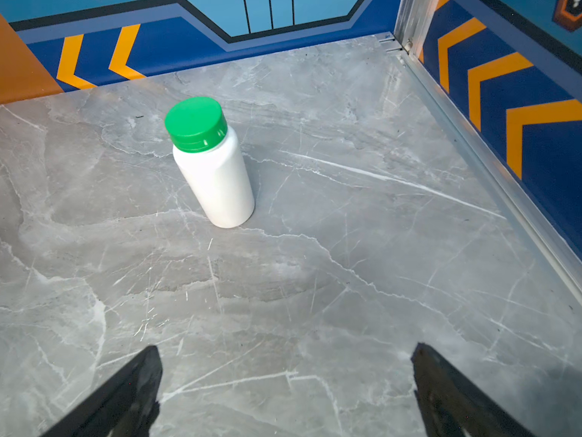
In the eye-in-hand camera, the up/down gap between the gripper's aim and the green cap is 6.0 cm up.
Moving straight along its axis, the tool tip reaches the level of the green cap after 11.7 cm.
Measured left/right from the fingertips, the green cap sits 5.9 cm to the left.
